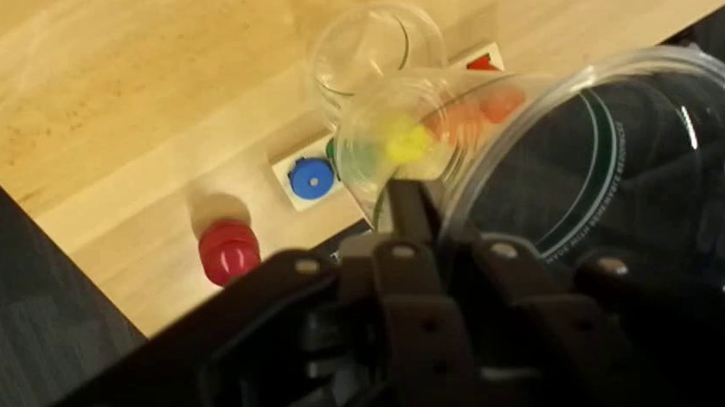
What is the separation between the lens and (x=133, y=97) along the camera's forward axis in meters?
0.472

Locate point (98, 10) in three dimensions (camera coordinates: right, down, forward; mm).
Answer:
(-188, -137, 437)

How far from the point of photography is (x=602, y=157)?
0.207 m

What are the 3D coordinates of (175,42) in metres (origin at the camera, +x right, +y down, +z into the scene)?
(-0.140, -0.120, 0.463)

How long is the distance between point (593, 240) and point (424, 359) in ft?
0.477

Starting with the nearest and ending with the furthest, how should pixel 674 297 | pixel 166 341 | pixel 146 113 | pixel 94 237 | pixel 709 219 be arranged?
pixel 166 341 → pixel 674 297 → pixel 709 219 → pixel 146 113 → pixel 94 237

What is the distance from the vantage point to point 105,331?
1614mm

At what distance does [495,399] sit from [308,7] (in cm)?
44.1

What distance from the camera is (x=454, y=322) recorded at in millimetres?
99

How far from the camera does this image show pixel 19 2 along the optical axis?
419 mm

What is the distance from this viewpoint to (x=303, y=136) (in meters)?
0.533

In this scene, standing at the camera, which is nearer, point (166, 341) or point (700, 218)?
point (166, 341)

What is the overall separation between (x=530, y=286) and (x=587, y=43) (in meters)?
0.515

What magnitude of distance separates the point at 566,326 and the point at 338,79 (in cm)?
43.1

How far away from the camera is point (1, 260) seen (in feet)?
4.732

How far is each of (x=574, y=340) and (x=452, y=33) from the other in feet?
1.532

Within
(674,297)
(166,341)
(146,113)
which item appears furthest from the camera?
(146,113)

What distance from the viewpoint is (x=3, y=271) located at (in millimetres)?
1455

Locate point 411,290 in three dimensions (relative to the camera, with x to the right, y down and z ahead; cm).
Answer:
(0.9, 1.6, 11.4)

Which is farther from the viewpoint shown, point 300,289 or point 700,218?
point 700,218

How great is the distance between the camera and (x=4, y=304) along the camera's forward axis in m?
1.494

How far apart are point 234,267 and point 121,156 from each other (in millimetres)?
126
